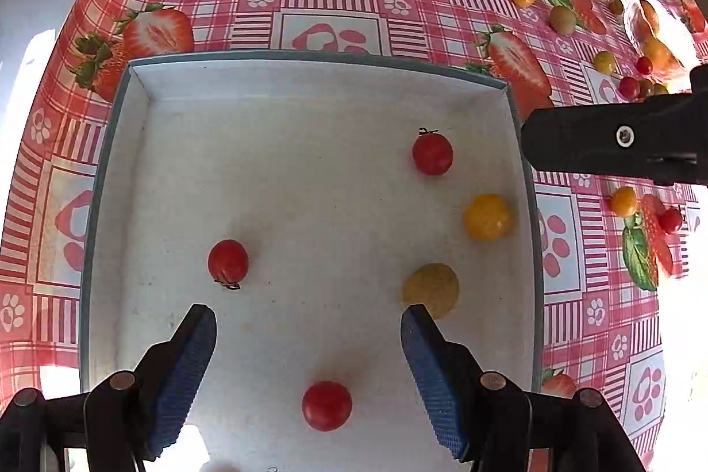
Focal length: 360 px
Operator: Width across the small round red cherry tomato seen at 229,263, please. A rough figure will do.
Robot: 19mm
Operator: How far from the white tray seen at 283,154 is the small round red cherry tomato seen at 229,263? A rough figure will do.
Robot: 64mm
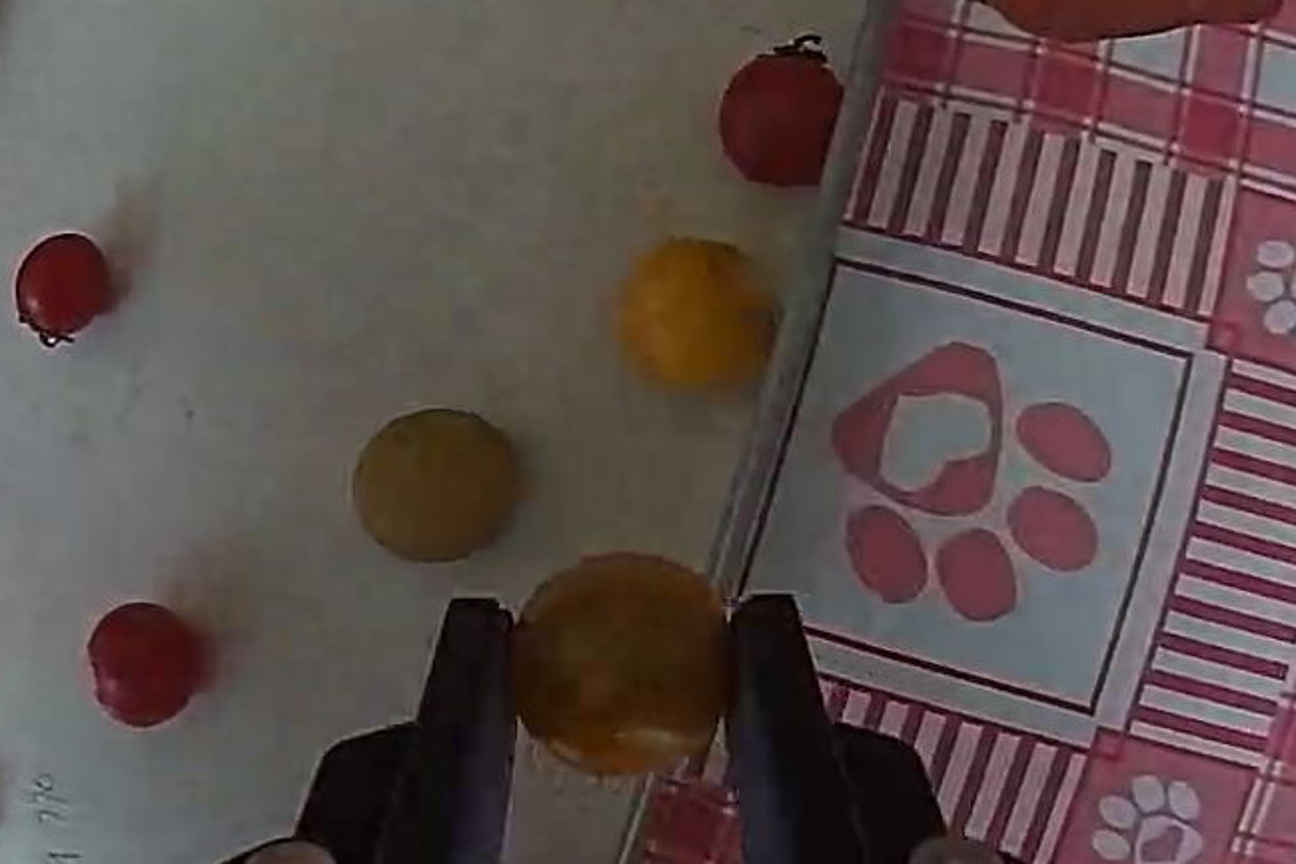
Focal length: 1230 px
Operator: Width across the pale round fruit seen at 438,477, please. A rough figure will do.
Robot: 27mm
Operator: How far from the pale round fruit seen at 438,477 is the red tomato seen at 781,108? A rough figure will do.
Robot: 80mm
